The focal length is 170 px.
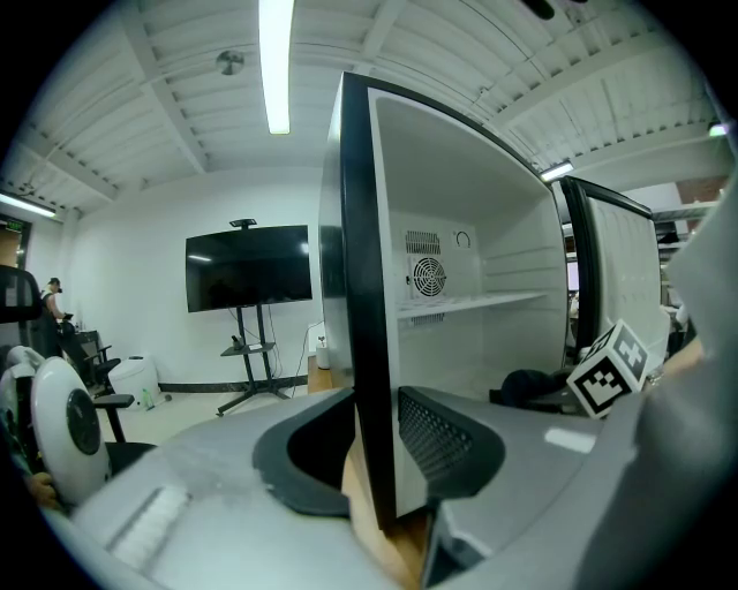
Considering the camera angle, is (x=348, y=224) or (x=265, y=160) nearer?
(x=348, y=224)

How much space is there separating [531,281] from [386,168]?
351 millimetres

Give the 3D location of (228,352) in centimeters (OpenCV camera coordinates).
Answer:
(-131.2, 46.3, 126.4)

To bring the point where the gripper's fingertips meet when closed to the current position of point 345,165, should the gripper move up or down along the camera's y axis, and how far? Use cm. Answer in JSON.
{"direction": "up", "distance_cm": 13.9}

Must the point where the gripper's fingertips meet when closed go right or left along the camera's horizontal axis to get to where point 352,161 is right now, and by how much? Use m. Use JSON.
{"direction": "left", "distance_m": 0.023}

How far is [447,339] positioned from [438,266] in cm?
16.8

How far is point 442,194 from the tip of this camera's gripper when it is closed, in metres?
0.28

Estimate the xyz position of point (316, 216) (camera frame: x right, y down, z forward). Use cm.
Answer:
(-71.3, -103.1, 194.3)

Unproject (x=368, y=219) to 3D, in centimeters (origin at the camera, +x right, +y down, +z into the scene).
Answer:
(-0.4, -4.7, 9.6)

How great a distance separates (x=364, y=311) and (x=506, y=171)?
11.86 inches

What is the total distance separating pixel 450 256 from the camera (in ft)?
1.25

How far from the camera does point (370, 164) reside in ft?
0.32

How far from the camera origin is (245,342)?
1.47 metres

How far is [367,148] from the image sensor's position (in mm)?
96

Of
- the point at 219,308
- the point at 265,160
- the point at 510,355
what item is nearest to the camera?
the point at 510,355

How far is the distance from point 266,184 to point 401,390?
2.61 metres

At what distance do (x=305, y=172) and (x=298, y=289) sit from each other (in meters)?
1.64

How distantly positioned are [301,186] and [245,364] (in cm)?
228.7

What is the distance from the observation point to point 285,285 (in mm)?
1471

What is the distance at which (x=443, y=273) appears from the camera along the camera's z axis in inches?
14.29

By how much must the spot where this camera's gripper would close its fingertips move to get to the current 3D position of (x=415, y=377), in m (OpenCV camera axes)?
(0.078, 0.111, 0.241)

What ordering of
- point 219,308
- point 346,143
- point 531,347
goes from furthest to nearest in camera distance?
1. point 219,308
2. point 531,347
3. point 346,143

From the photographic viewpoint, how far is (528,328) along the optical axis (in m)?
0.30

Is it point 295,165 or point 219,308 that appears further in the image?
point 295,165

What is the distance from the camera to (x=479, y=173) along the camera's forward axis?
0.18 m

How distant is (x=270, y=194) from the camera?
1.76 meters
